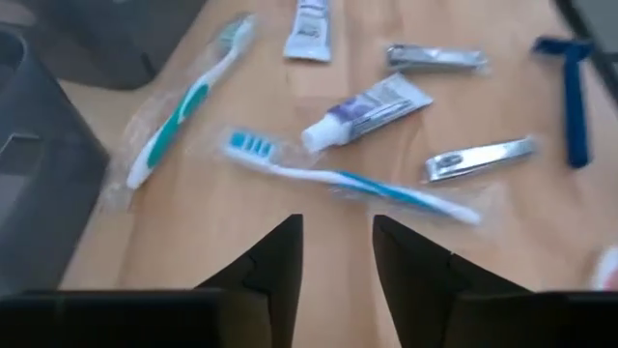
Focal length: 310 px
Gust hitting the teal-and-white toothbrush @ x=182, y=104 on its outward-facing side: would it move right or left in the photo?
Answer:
right
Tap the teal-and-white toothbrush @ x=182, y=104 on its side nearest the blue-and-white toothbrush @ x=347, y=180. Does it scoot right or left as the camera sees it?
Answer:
left
